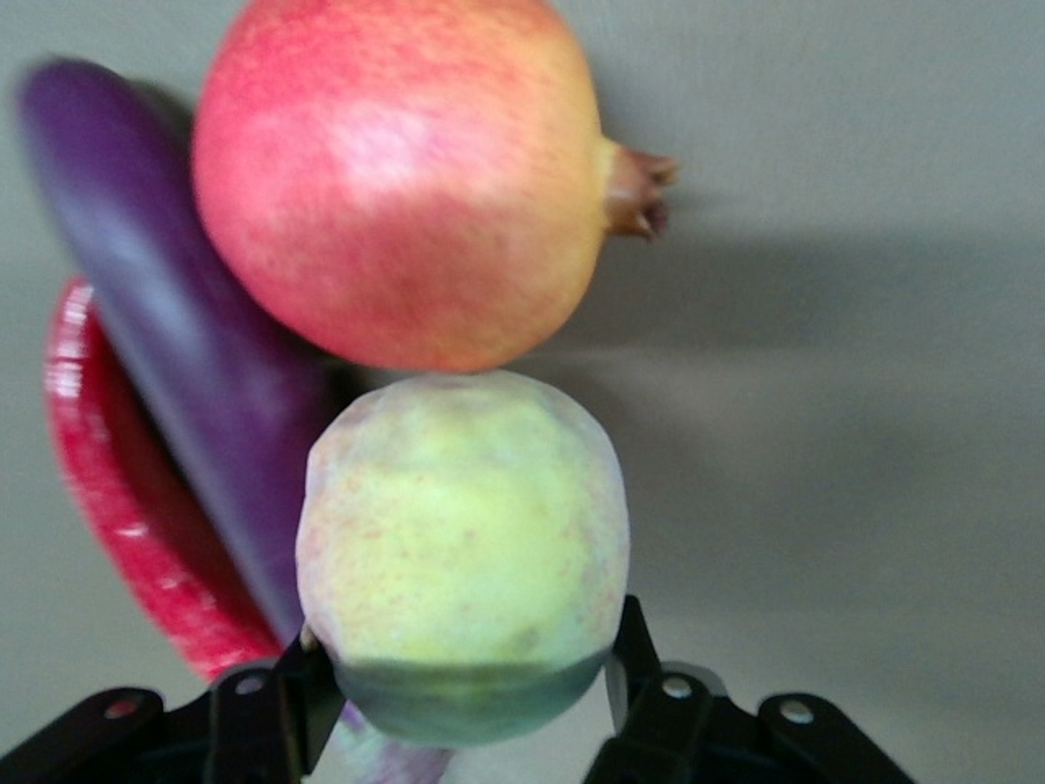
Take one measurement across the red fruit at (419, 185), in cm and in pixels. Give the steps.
Actual span: about 7.4 cm
Opposite edges: (196, 185), (662, 185)
Span in pixels = 662 - 196 = 466 px
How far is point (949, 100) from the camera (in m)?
0.139
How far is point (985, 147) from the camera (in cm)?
14.2
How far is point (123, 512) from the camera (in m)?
0.162
